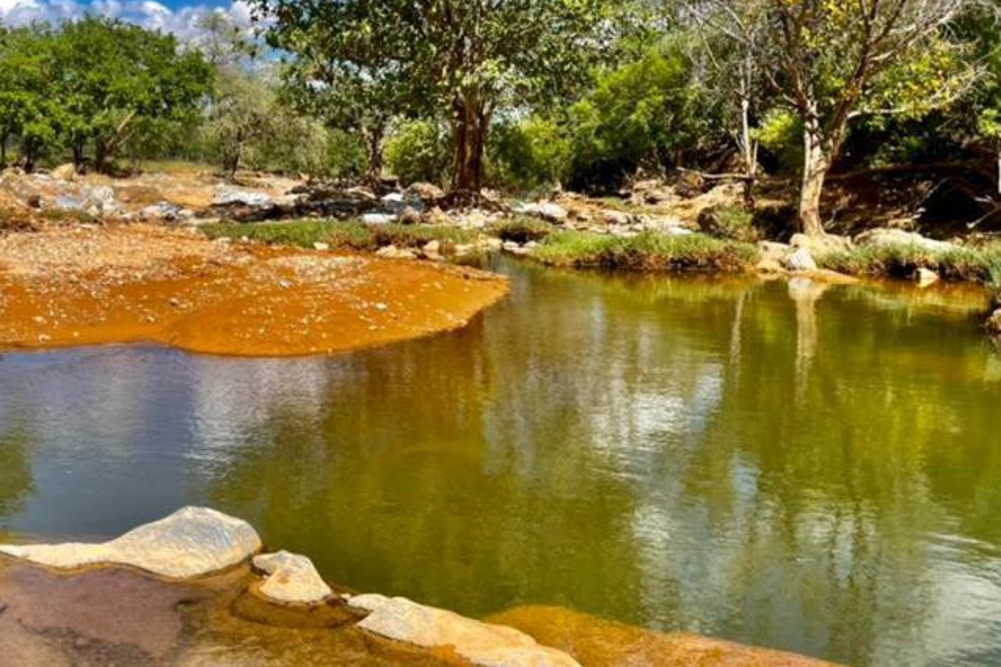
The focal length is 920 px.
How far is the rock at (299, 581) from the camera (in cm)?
444.5
